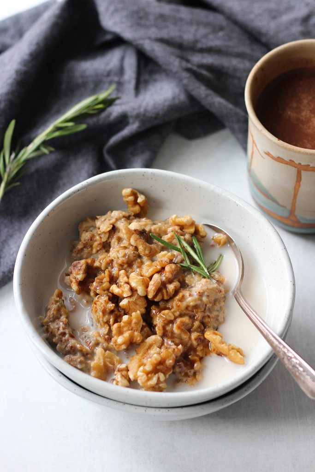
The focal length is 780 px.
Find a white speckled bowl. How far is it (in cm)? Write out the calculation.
Position in the image: (170, 201)
Edges: (17, 256), (293, 276)
Span in the image = √((293 - 17)² + (276 - 256)²) = 277 px
Physical span ≈ 16.1 cm
Distance from the camera = focal length · physical span / span in the image = 780 · 16.1 / 277 = 45.3 cm
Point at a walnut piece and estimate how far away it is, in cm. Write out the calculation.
Position in the image: (153, 363)
Edges: (141, 388), (162, 339)
Span in the image = √((162 - 141)² + (388 - 339)²) = 53 px
Physical span ≈ 2.8 cm
Distance from the camera = focal length · physical span / span in the image = 780 · 2.8 / 53 = 41.2 cm
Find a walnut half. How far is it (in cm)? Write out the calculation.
Position in the image: (223, 347)
Edges: (205, 333), (243, 362)
Span in the image = √((243 - 205)² + (362 - 333)²) = 48 px
Physical span ≈ 2.6 cm
Distance from the camera = focal length · physical span / span in the image = 780 · 2.6 / 48 = 42.2 cm
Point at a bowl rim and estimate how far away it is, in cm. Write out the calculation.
Position in the image: (134, 392)
Edges: (15, 268), (281, 336)
Span in the image = √((281 - 15)² + (336 - 268)²) = 275 px
Physical span ≈ 14.4 cm
Distance from the camera = focal length · physical span / span in the image = 780 · 14.4 / 275 = 40.8 cm
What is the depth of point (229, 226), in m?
0.469
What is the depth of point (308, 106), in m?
0.485
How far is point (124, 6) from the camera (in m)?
0.559
